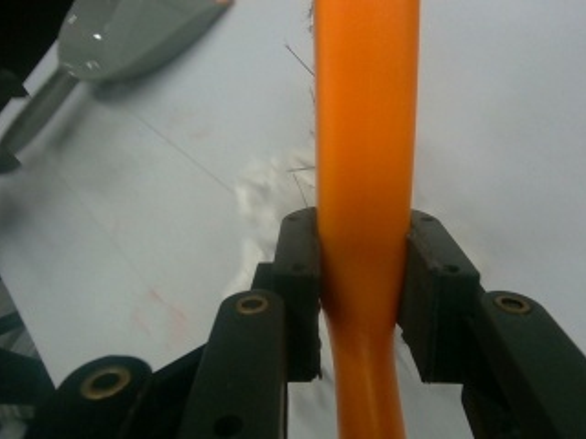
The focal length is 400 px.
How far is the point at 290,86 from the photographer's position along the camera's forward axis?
289 mm

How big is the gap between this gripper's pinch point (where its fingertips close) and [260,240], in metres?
0.154

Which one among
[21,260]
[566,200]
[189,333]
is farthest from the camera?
[21,260]

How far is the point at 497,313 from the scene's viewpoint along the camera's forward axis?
66mm

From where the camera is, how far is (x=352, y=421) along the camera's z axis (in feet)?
0.311

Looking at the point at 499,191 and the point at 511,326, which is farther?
the point at 499,191

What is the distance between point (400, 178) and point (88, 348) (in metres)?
0.305

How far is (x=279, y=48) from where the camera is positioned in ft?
1.004

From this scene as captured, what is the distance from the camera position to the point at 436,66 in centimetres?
23.4

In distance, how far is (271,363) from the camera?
5.8 centimetres

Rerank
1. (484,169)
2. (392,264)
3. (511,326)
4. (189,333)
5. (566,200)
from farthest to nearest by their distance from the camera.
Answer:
1. (189,333)
2. (484,169)
3. (566,200)
4. (392,264)
5. (511,326)

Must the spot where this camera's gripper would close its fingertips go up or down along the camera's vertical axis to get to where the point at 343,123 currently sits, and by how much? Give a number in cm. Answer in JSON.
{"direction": "up", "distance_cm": 2.6}

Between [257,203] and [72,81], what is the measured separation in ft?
0.806

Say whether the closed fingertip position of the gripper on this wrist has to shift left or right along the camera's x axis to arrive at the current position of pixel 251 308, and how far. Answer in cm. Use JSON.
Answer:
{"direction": "left", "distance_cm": 2.4}

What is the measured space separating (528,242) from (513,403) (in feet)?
0.504

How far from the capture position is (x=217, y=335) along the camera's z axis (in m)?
0.064

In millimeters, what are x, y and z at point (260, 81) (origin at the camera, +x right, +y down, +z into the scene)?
(-24, -105, 306)

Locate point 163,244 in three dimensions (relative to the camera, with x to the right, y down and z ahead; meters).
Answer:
(-0.095, 0.018, 0.304)

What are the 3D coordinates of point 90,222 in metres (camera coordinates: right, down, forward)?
(-0.174, 0.002, 0.356)

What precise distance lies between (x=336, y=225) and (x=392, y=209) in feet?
0.042

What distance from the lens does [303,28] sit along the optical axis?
0.984 ft

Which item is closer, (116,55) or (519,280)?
(519,280)

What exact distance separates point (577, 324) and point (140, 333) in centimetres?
26.6

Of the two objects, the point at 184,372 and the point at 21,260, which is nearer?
the point at 184,372

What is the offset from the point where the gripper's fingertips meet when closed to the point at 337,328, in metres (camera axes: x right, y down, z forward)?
(-0.006, 0.019, -0.017)

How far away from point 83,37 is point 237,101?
0.748 ft

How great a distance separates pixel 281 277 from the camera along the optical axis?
7.7 centimetres
